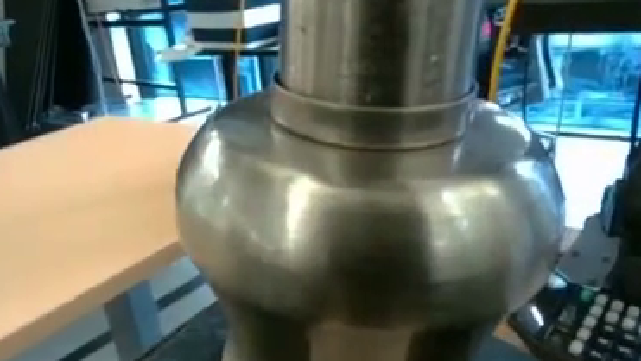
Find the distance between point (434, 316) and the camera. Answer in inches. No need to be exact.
2 in
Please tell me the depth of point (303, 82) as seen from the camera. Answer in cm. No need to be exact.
6 cm
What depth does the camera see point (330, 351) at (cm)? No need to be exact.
6 cm
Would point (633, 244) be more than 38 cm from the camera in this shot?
yep
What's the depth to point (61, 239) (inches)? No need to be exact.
28 in
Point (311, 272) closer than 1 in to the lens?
nope
